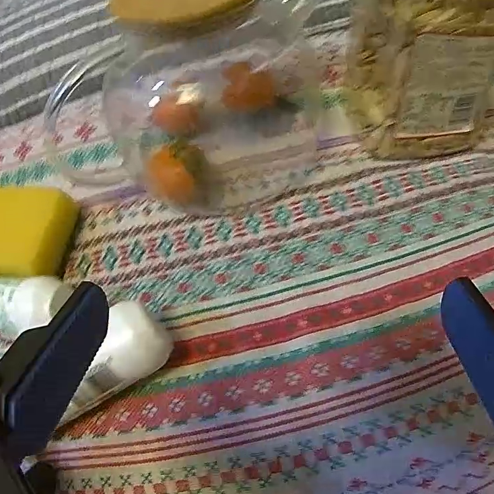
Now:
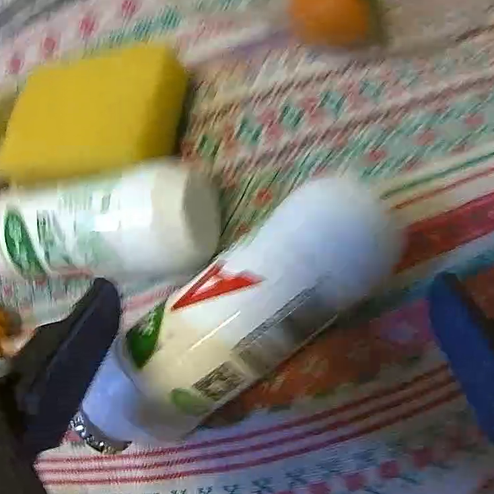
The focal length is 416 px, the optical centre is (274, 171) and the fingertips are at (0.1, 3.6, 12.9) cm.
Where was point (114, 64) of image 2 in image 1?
[27, 198]
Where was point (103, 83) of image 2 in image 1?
[19, 211]
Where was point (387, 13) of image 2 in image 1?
[215, 180]
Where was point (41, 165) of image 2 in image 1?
out of view
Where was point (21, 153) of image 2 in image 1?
out of view
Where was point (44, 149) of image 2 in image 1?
out of view
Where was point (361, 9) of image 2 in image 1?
[191, 179]
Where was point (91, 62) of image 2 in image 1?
[14, 192]
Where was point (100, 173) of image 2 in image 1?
[12, 275]
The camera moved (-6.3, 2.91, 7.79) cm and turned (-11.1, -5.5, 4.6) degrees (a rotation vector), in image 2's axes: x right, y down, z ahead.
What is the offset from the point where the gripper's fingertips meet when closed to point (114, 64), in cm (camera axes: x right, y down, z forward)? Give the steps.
Match in image 1: (27, 198)
Lens distortion: too large to triangulate
Depth by eye ≈ 16.5 cm
Right of the camera ≈ -6.8 cm
Down from the camera ≈ -4.5 cm
Offset = (right, down, depth) − fingertips = (-6.8, -4.5, 16.5) − (0.1, 3.6, 12.9) = (-6.9, -8.1, 3.6) cm
Between the fingers? no
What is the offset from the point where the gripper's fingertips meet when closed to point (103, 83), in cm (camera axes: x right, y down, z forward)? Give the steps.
Match in image 1: (19, 211)
Lens distortion: too large to triangulate
Depth by eye ≈ 16.2 cm
Right of the camera ≈ -7.2 cm
Down from the camera ≈ -3.7 cm
Offset = (right, down, depth) − fingertips = (-7.2, -3.7, 16.2) − (0.1, 3.6, 12.9) = (-7.3, -7.3, 3.3) cm
Between the fingers? no
